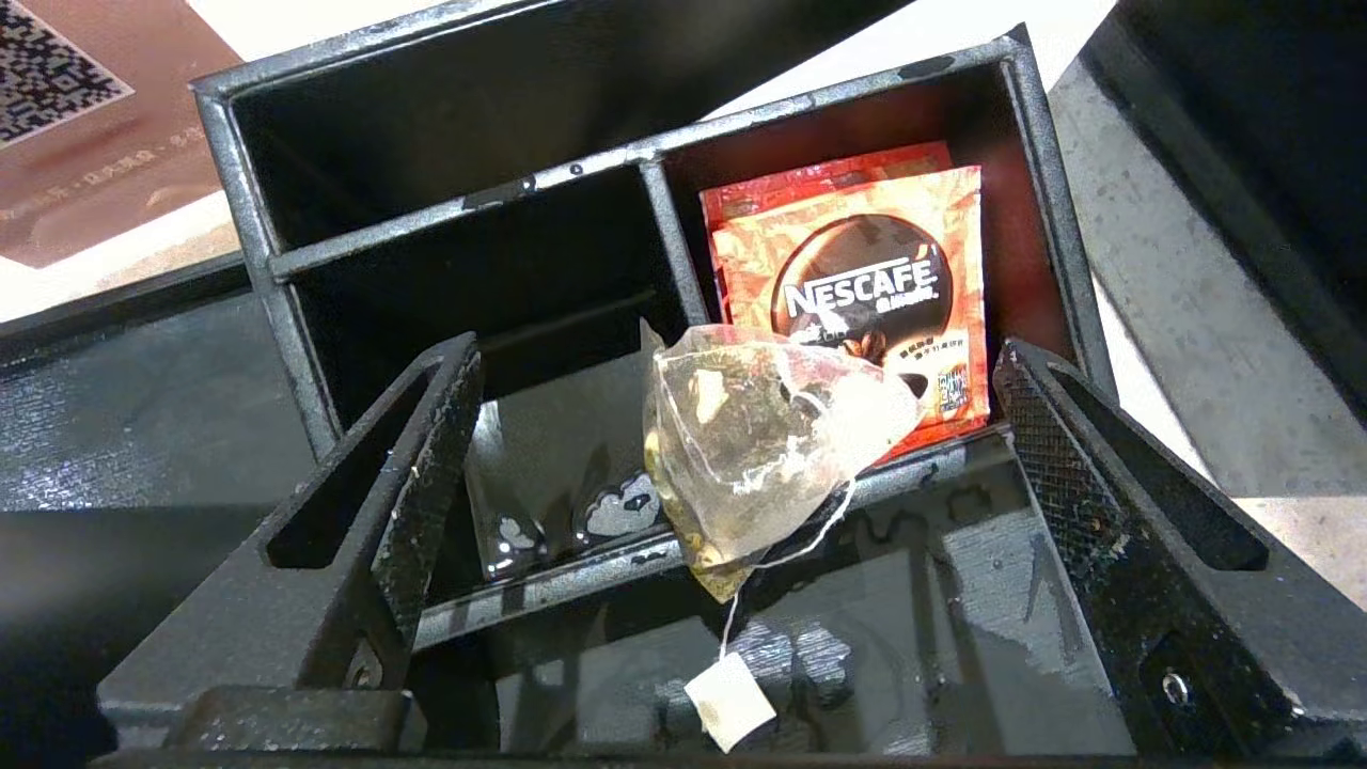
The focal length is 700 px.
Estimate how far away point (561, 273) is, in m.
0.178
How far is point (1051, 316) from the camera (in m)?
0.152
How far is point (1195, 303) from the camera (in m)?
0.212
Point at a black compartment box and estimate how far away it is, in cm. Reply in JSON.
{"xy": [257, 202], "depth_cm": 13.6}
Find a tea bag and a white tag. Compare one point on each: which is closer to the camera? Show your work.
Tea bag: at (758, 438), depth ~ 12.5 cm
White tag: at (733, 700), depth ~ 19.3 cm
Comparison: 12.5 < 19.3
Closer to the camera: tea bag
